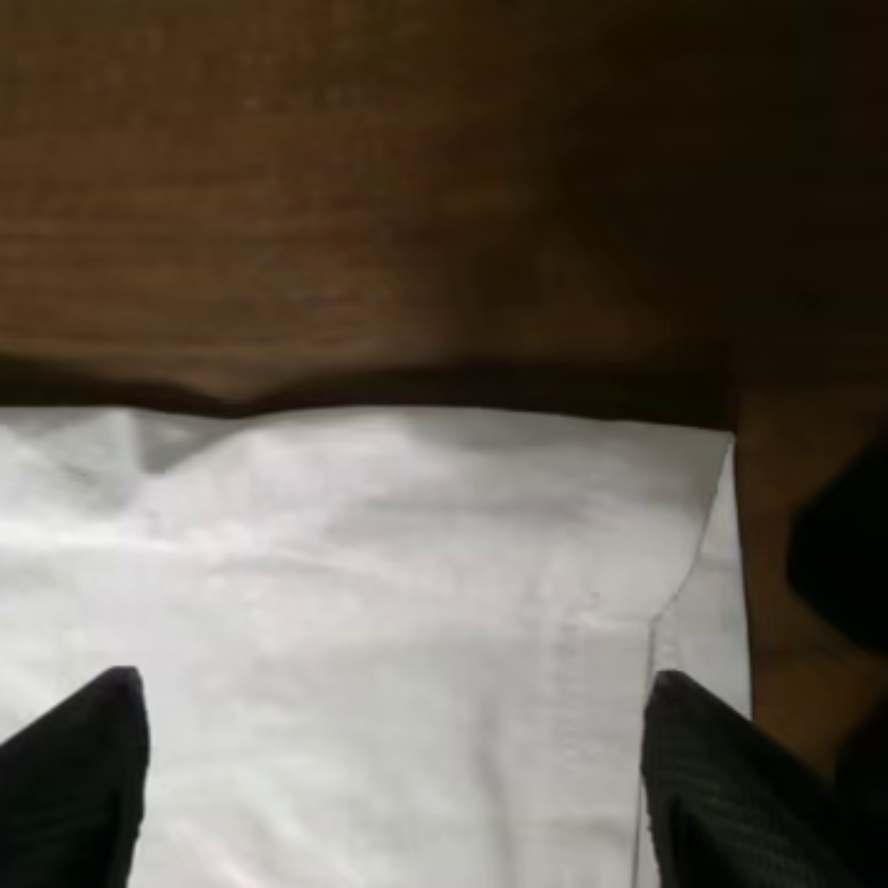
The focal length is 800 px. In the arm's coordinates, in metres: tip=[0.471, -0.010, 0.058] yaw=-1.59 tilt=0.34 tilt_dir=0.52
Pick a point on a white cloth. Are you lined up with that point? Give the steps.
White cloth: pixel (398, 590)
Where the gripper would land: (453, 573)
Gap right in the picture ≈ -0.011 m
Gap up in the picture ≈ -0.005 m
Picture right, in the arm's axes = (cos(yaw), sin(yaw)) = (cos(-1.59), sin(-1.59)) = (-0.019, -1.000)
Picture up, in the arm's axes = (-sin(yaw), cos(yaw)) = (1.000, -0.019)
Move = gap right · picture right + gap up · picture up = -0.011 · (-0.019, -1.000) + (-0.005) · (1.000, -0.019) = (-0.005, 0.011) m
New position = tip + move = (0.471, -0.010) + (-0.005, 0.011) = (0.466, 0.001) m
Distance to move = √((-0.005)² + 0.011²) = 0.012 m
Lined up (within 0.02 m)? 0.012 < 0.02, so yes
